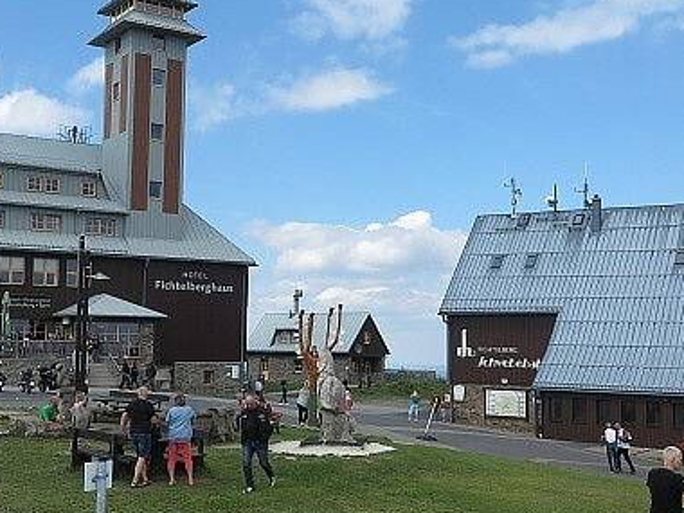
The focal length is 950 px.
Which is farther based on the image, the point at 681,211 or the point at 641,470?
the point at 681,211

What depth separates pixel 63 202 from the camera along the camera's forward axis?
61.2 metres

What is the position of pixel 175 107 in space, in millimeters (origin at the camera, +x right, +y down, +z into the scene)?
(-11837, -10596, 66778)

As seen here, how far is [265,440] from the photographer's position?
17.9 meters

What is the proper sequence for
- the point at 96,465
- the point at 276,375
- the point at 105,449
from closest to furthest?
the point at 96,465 → the point at 105,449 → the point at 276,375

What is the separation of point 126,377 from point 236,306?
15.8 metres

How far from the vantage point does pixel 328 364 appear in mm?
27145

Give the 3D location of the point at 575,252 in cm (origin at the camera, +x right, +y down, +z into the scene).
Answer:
(1135, -19, 4722)

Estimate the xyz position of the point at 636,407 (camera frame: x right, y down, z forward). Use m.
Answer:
(12.09, 6.22, 40.09)

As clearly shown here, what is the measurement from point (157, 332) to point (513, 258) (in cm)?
2441

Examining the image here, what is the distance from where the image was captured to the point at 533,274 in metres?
47.7

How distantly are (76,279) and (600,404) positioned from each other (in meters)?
33.8

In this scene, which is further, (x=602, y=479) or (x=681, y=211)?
(x=681, y=211)

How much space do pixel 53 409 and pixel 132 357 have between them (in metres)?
28.5

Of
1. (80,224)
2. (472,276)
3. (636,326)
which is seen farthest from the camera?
(80,224)

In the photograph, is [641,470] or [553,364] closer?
[641,470]

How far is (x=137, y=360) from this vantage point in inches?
2282

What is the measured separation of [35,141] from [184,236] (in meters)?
12.5

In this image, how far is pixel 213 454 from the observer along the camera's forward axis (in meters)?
22.6

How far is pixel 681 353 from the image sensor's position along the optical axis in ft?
132

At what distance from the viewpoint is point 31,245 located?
57.4m

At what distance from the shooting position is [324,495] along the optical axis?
17677 mm

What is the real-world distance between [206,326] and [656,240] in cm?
3065
